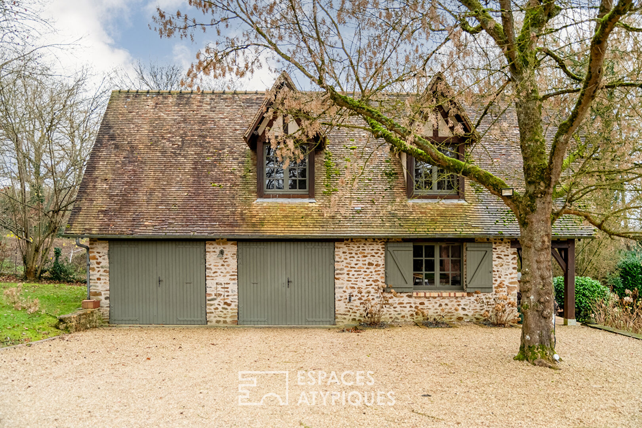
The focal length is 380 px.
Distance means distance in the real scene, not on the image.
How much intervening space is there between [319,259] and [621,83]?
6455 millimetres

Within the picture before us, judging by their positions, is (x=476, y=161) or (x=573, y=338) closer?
(x=573, y=338)

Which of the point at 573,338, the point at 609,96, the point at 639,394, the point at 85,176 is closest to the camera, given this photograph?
the point at 639,394

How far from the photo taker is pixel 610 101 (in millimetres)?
5859

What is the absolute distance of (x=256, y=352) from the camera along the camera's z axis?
6.96 m

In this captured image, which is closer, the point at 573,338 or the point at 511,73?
the point at 511,73

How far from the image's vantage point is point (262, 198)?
378 inches

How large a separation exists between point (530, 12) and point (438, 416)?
564 centimetres

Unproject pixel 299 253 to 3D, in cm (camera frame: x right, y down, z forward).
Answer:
(-52, 95, 923)

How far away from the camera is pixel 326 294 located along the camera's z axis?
9.21 meters

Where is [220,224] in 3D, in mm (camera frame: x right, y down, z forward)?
(-2366, 256, 8961)

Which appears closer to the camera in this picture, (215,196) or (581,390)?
(581,390)

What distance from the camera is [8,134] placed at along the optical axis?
12.7 metres

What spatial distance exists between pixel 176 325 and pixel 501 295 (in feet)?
26.0

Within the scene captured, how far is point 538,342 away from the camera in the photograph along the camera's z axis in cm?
583

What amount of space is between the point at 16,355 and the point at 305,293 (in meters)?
5.57

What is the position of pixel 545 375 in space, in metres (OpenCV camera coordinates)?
(3.21, 2.30, 5.45)

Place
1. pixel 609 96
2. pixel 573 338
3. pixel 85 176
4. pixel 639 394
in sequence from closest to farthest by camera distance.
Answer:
pixel 639 394, pixel 609 96, pixel 573 338, pixel 85 176

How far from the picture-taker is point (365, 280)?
920cm

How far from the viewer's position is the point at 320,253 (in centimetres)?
923

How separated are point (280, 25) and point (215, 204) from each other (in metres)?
4.82

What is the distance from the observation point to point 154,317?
30.1 ft

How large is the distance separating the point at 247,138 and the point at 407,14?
16.7 feet
